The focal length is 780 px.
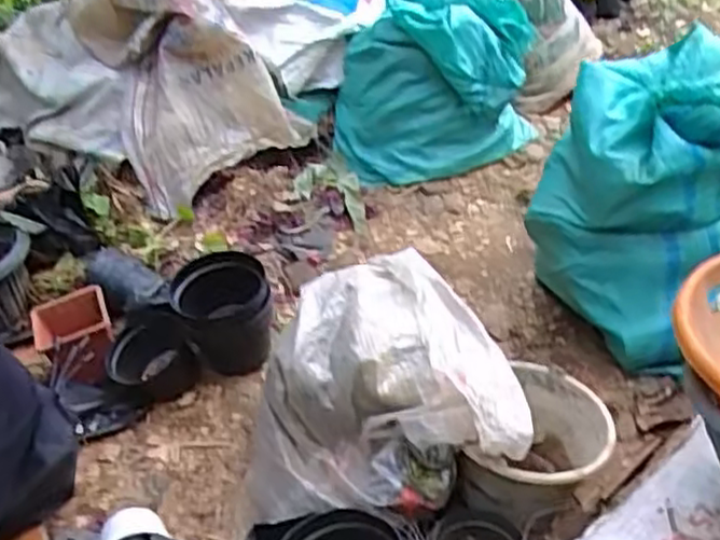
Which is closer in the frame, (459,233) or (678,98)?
(678,98)

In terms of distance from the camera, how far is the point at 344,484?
1.113 m

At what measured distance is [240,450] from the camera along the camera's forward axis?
4.413ft

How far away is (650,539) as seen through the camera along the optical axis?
0.901 metres

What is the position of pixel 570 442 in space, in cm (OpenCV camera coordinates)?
(33.7, 27.6, 123.1)

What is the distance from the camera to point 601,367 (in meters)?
1.402

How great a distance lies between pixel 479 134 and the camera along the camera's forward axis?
1911mm

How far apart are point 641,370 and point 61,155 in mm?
1444

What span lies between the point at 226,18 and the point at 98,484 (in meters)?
1.275

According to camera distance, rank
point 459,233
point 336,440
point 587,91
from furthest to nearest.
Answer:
point 459,233 > point 587,91 > point 336,440

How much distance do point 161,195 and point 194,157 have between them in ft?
0.396

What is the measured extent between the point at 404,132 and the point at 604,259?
0.726m

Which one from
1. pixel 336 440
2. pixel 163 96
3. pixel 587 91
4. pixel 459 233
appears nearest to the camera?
pixel 336 440

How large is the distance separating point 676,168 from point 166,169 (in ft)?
3.705

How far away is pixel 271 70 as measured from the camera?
2165mm

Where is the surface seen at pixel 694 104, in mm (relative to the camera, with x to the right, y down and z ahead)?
(532, -264, 1213)

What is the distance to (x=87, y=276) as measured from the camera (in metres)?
1.625

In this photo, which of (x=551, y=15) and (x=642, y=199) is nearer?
(x=642, y=199)

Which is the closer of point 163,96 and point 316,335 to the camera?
point 316,335

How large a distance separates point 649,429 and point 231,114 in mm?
1244

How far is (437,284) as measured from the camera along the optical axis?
4.156 feet

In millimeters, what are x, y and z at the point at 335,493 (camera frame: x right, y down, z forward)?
(-35, 321, 1123)

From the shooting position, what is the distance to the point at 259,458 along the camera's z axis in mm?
1286
